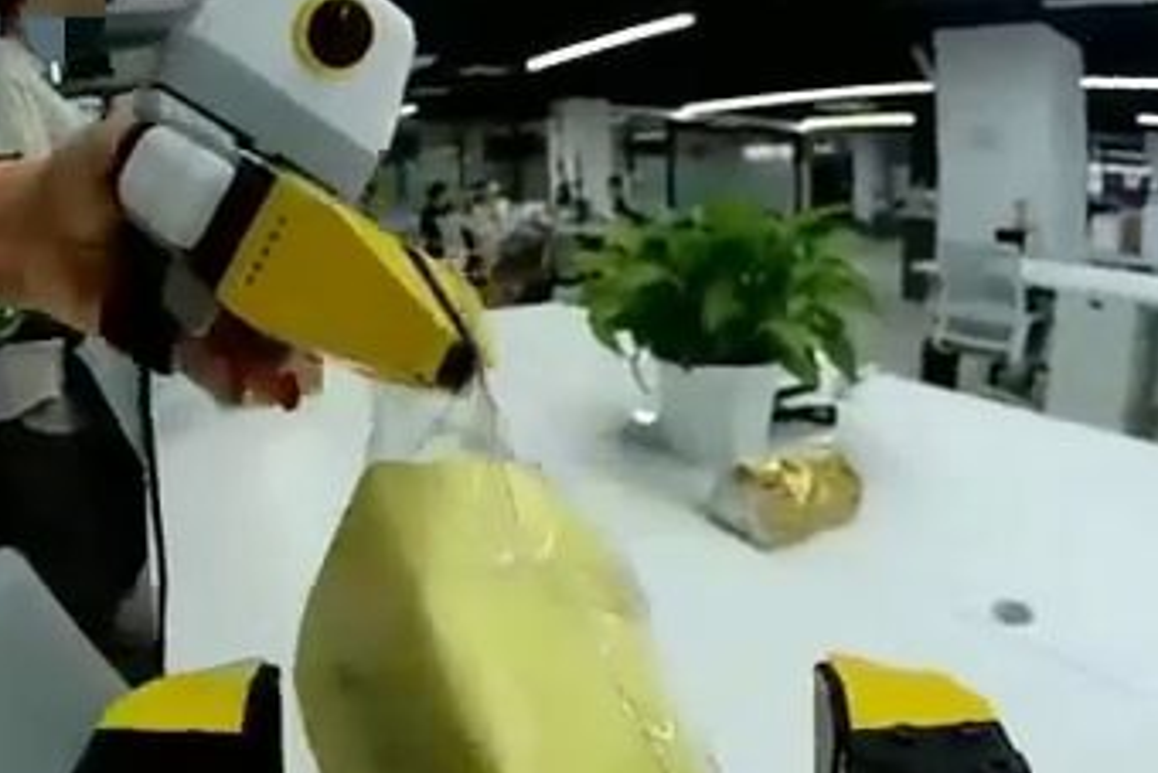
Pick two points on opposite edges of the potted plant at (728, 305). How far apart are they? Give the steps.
Real span ≈ 27.5 cm
Endpoints: (697, 210), (769, 427)
Span in the image = √((769 − 697)² + (427 − 210)²) = 229 px
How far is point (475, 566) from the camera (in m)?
0.092
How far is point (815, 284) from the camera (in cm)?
79.1
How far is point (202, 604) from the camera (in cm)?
56.7
